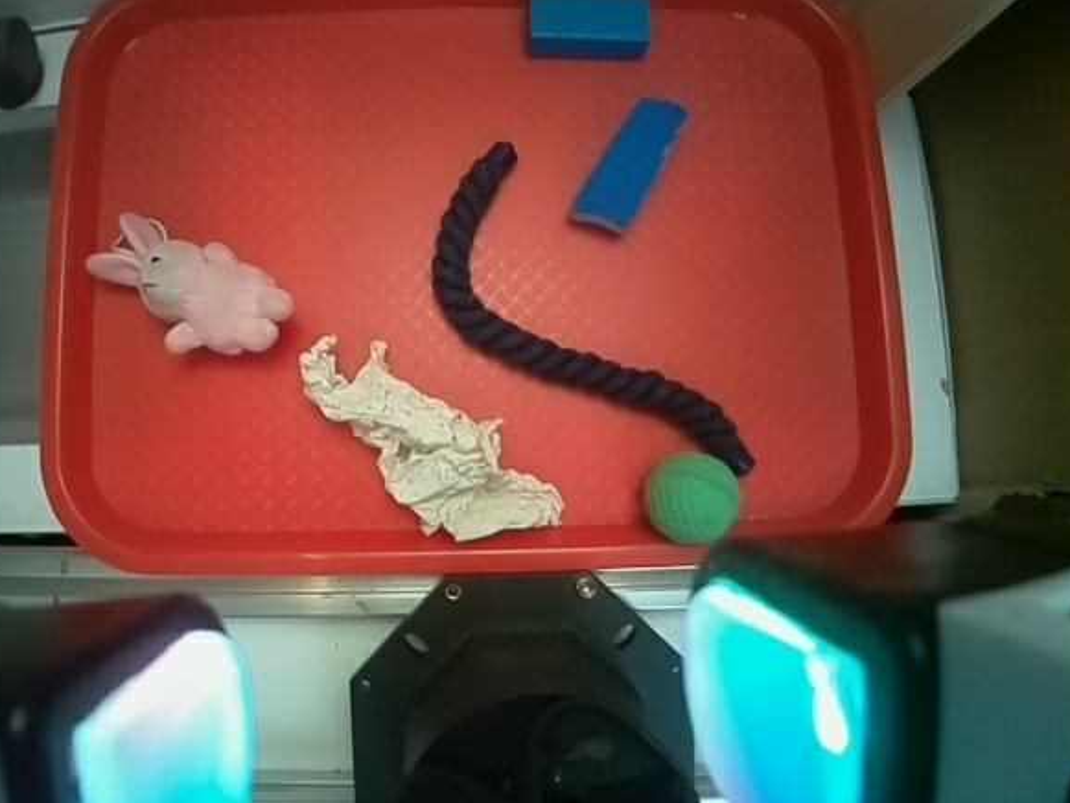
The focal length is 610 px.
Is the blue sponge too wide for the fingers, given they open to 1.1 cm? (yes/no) Yes.
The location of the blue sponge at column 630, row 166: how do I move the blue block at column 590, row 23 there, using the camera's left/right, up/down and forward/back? 1.5 cm right, 7.8 cm down and 1.1 cm back.
